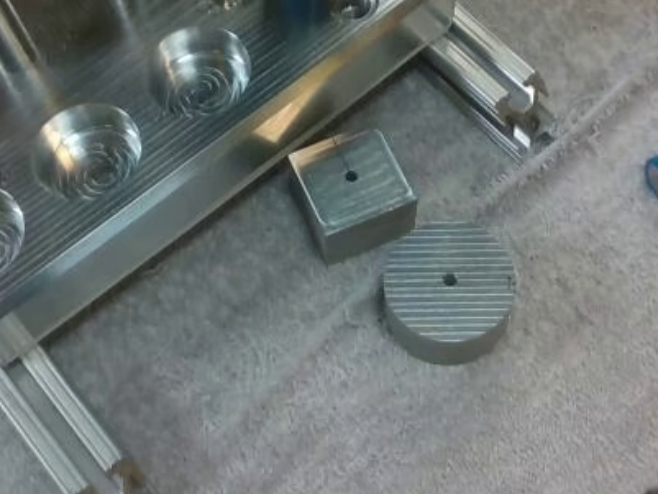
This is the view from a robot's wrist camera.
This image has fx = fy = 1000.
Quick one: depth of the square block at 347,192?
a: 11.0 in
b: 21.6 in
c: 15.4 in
c: 15.4 in
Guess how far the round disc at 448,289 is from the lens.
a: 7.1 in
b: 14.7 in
b: 14.7 in
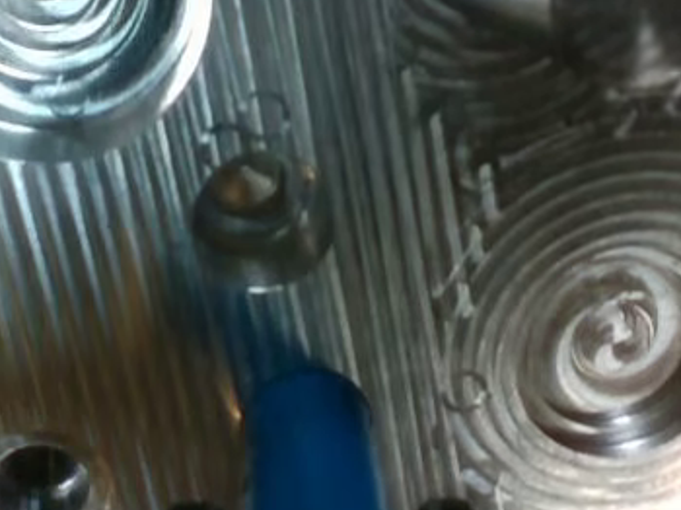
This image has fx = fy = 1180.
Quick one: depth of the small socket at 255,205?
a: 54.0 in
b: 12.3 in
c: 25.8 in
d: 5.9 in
d: 5.9 in
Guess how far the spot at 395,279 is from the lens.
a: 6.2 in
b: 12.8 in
a: 6.2 in
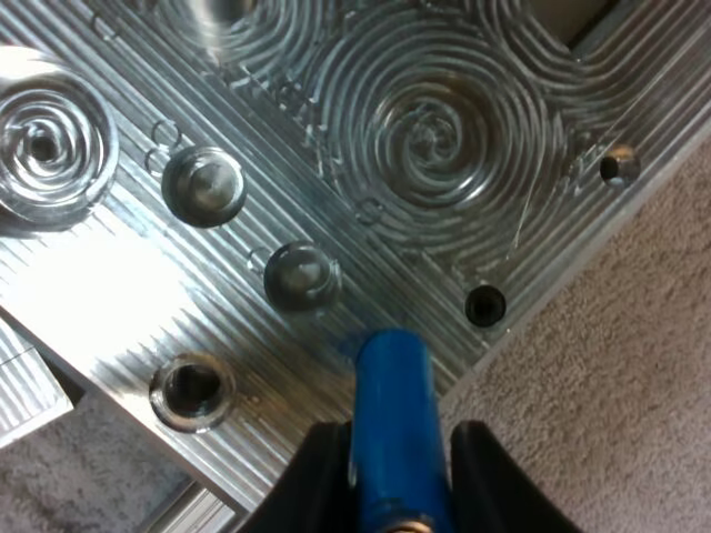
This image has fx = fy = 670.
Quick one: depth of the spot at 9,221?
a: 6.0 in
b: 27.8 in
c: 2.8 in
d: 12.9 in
a: 6.0 in
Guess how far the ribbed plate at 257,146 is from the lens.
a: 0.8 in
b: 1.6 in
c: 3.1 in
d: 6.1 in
d: 6.1 in
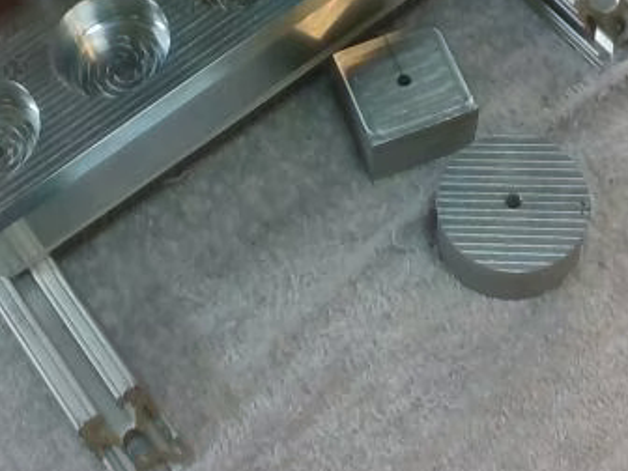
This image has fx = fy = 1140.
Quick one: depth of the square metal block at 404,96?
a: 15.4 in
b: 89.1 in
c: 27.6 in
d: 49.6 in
a: 15.4 in
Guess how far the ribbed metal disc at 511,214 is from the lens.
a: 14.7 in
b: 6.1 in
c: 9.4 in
a: 14.7 in
